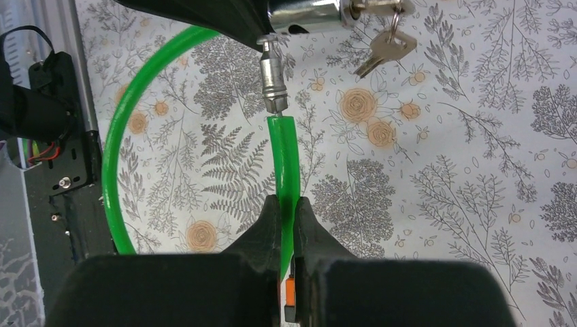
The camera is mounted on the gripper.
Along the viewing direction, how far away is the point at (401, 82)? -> Around 320 mm.
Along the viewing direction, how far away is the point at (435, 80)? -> Around 312 mm.
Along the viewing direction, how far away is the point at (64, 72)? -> Around 412 mm.
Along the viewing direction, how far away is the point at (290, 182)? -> Around 138 mm.
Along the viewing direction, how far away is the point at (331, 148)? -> Around 329 mm.
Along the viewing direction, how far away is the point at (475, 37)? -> Around 308 mm.
